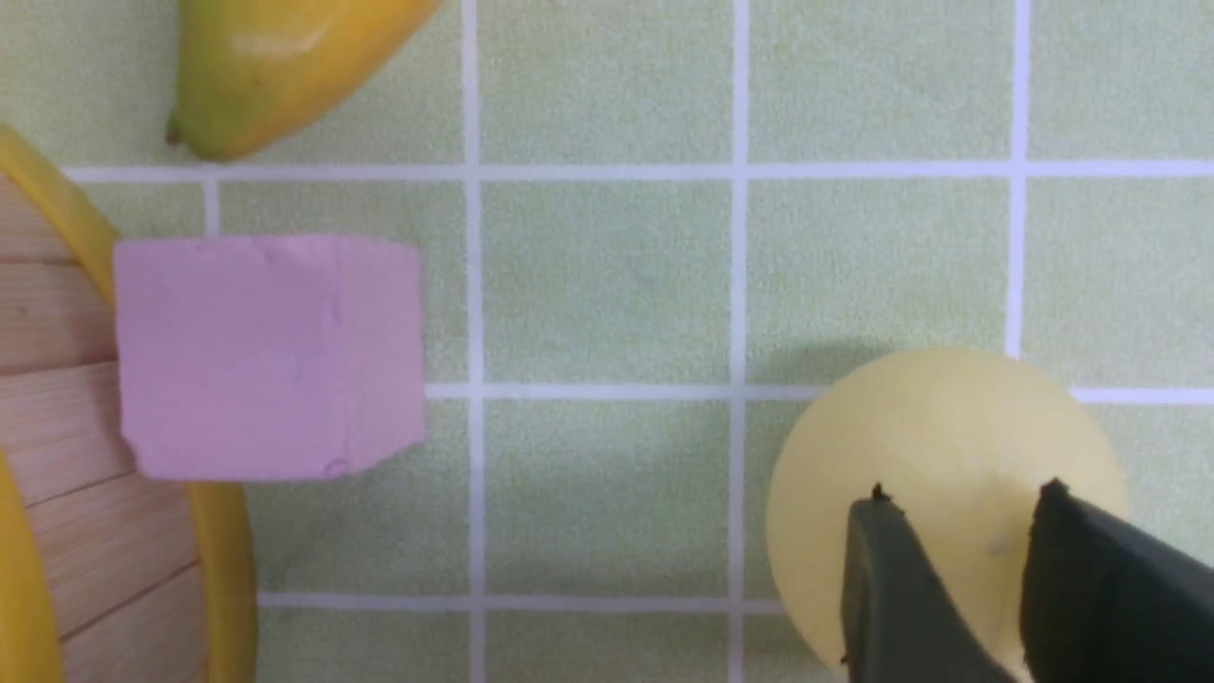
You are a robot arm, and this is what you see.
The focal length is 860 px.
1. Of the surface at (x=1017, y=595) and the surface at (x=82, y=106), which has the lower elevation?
Of the surface at (x=1017, y=595) and the surface at (x=82, y=106), the surface at (x=82, y=106) is lower.
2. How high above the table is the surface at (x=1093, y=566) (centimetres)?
Measured up from the table, the surface at (x=1093, y=566) is at 4.8 centimetres.
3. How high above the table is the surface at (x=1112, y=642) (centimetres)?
The surface at (x=1112, y=642) is 5.4 centimetres above the table.
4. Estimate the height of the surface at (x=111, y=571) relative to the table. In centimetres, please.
Relative to the table, the height of the surface at (x=111, y=571) is 4.1 centimetres.
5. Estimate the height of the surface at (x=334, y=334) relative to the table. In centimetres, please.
Measured up from the table, the surface at (x=334, y=334) is at 3.6 centimetres.
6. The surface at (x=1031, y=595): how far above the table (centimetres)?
The surface at (x=1031, y=595) is 3.5 centimetres above the table.
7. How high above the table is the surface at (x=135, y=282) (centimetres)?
The surface at (x=135, y=282) is 3.4 centimetres above the table.
